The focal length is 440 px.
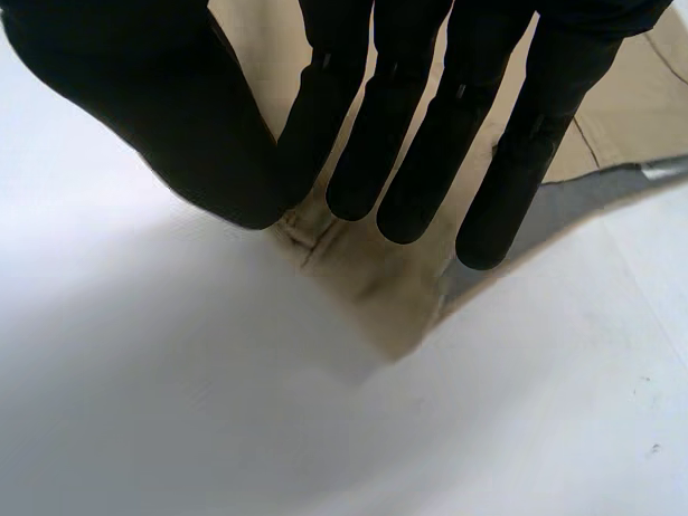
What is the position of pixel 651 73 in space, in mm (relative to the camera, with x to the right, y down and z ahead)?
(238, -143, 336)

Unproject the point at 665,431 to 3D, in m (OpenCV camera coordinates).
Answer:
(0.163, 0.089, 0.222)

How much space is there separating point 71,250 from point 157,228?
0.03m

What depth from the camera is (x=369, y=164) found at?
0.15 m

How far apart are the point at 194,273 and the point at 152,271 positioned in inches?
0.64

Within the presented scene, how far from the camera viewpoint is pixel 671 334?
0.25 m

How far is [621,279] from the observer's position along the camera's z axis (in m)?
0.25

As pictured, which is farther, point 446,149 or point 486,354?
point 486,354

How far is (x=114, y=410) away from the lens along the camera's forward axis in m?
0.16

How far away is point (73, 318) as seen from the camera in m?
0.17

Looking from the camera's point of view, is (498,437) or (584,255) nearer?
(498,437)

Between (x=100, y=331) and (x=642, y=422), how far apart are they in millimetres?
255

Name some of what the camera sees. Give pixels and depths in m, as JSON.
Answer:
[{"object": "cloth", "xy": [370, 294], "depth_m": 0.200}]

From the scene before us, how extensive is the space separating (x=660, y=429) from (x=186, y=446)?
227 millimetres

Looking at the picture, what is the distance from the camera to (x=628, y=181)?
285mm

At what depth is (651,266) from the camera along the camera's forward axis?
0.26m

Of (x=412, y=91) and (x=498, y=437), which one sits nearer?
(x=412, y=91)

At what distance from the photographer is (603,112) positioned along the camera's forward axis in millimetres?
307
